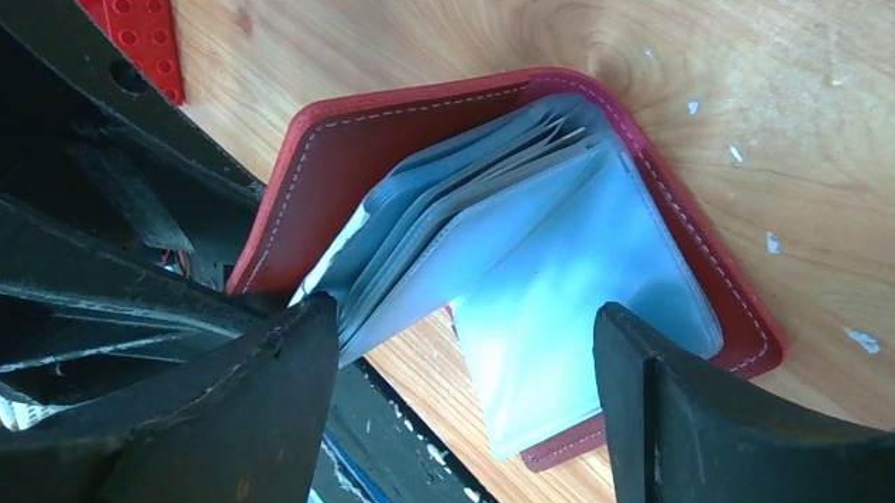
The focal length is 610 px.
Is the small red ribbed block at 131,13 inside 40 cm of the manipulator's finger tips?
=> Yes.
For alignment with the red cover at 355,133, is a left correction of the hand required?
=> Yes.
